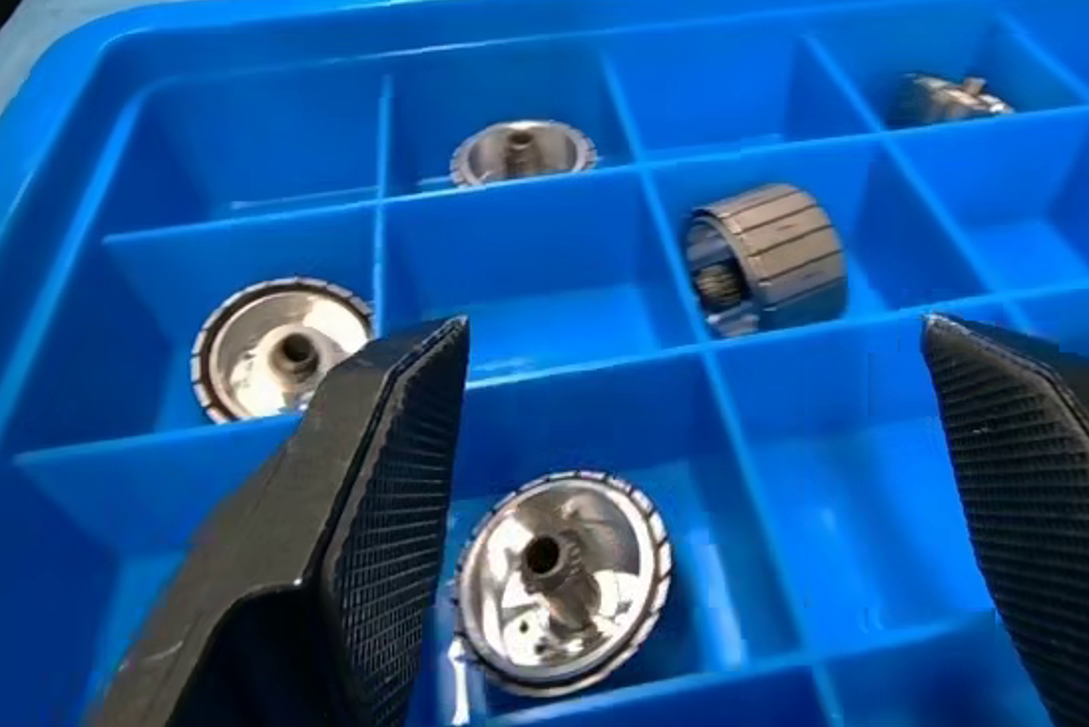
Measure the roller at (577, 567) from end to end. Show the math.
Real span ~ 3.5 cm
Edges: (482, 663), (646, 499)
Apparent span = sqrt((646 - 482)**2 + (663 - 499)**2) = 232 px
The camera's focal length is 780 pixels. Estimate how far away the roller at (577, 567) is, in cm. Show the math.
Depth = focal length * real span / apparent span = 780 * 3.5 / 232 = 11.8 cm
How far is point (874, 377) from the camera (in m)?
0.143
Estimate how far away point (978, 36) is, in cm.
20.6
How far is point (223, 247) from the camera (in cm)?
15.4
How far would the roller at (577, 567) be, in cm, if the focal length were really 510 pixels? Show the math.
Depth = focal length * real span / apparent span = 510 * 3.5 / 232 = 7.7 cm
